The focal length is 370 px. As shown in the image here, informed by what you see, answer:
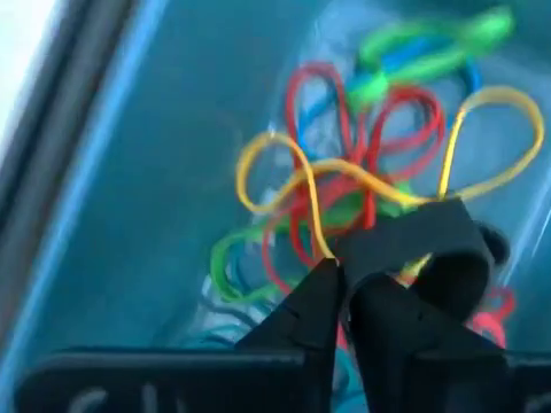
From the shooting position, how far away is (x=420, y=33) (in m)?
0.13

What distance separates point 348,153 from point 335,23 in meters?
0.05

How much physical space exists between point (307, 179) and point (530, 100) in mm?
89

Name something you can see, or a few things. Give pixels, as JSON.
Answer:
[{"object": "dark rubber band", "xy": [428, 242]}]

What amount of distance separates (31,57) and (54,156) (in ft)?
0.14

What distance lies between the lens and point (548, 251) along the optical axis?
0.435 ft

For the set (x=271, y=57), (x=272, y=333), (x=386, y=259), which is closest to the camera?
(x=272, y=333)

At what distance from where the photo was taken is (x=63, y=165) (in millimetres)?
154

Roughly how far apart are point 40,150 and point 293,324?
0.459 feet

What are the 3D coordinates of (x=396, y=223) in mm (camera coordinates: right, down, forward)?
(35, 5, 103)

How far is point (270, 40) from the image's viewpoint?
0.12 m

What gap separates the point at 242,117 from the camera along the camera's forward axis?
4.98 inches

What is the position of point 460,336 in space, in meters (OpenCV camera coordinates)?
(0.031, 0.022, 0.059)

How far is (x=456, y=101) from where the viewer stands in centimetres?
13.4

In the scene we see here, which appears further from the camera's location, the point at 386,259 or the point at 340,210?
the point at 340,210

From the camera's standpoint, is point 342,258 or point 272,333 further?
point 342,258

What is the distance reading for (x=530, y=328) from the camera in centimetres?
13.4

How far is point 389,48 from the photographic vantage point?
0.13 meters
